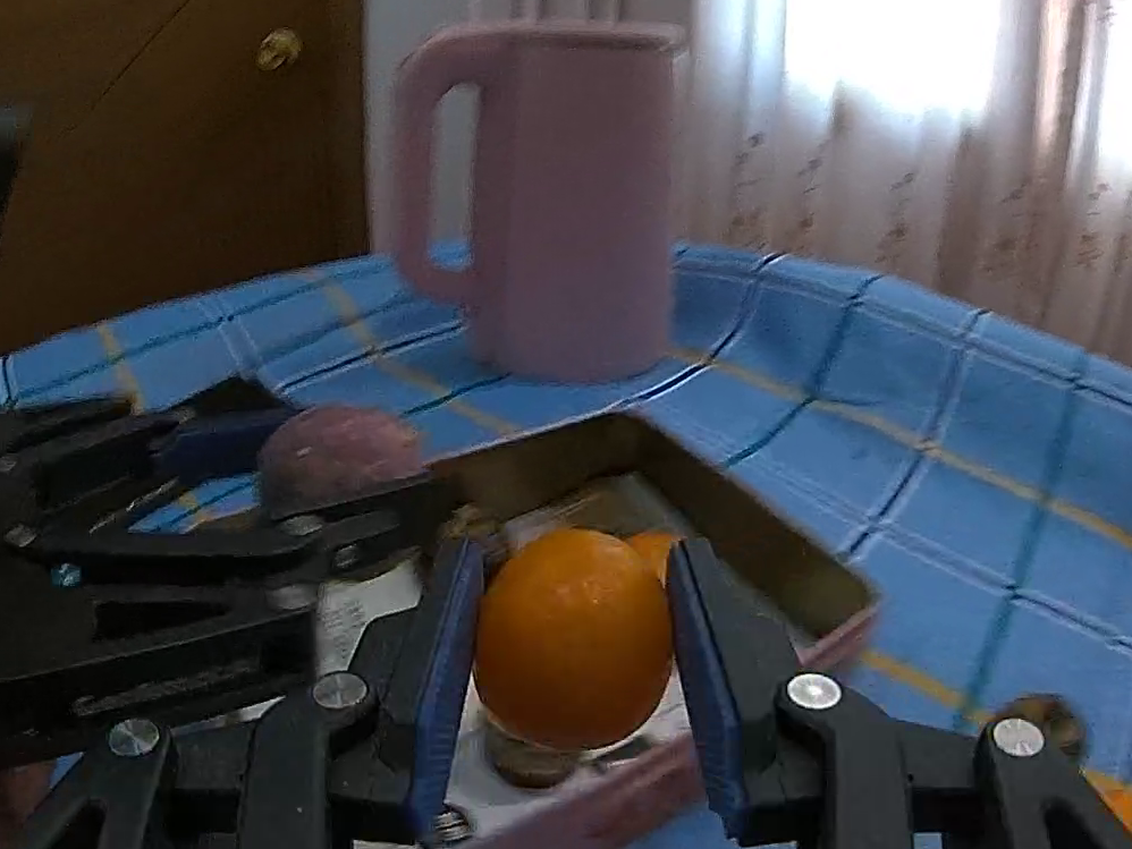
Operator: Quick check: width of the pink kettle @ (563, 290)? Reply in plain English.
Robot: Edge to edge, the pink kettle @ (563, 290) spans 0.161 m.
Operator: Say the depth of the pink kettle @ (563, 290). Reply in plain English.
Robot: The distance from the camera to the pink kettle @ (563, 290) is 0.408 m.
